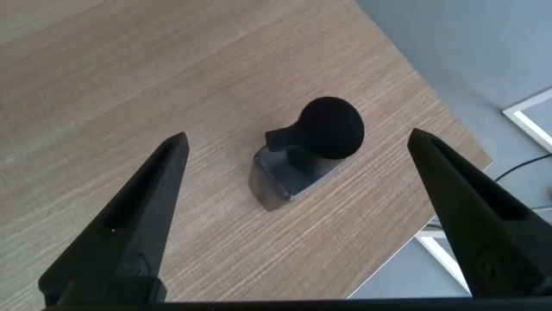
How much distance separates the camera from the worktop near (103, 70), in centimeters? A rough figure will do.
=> 26 centimeters
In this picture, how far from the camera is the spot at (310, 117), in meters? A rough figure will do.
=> 0.13 meters
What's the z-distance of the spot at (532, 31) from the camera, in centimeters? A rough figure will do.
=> 143 centimeters
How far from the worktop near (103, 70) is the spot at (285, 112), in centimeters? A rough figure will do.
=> 17 centimeters
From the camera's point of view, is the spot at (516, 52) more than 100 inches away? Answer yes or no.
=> no
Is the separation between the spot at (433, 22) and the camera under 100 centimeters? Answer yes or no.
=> no
